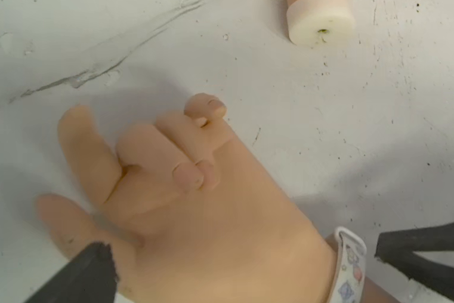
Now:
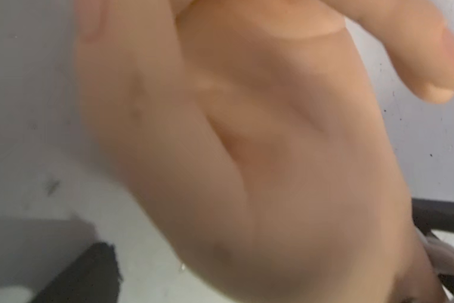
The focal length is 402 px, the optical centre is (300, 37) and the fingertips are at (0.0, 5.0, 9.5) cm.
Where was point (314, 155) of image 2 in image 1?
[190, 229]
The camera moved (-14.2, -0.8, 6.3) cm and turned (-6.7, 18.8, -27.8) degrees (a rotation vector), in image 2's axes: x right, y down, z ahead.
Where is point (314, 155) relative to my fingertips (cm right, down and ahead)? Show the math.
Same point in image 1: (190, 229)
Lens distortion: small
Without the rotation = (190, 229) rotated by (6.7, -18.8, 27.8) degrees = (-42, 89)
Disparity in x = -42 - 314 = -356 px
Pixels from centre = -42 - 300 = -342 px
Depth = (focal length * move right - pixels from centre * move ahead) / disparity = (402 * (-14.2) - (-342) * 6.3) / (-356) = (-5708.4 - (-2154.6)) / (-356) = -3553.8 / (-356) = 10.0 cm
Right of the camera: about 0.3 cm
Down from the camera: about 2.7 cm
Offset = (right, down, depth) - fingertips = (0.3, 2.7, 10.0) - (0.0, 5.0, 9.5) = (0.3, -2.3, 0.5) cm
Between the fingers? no
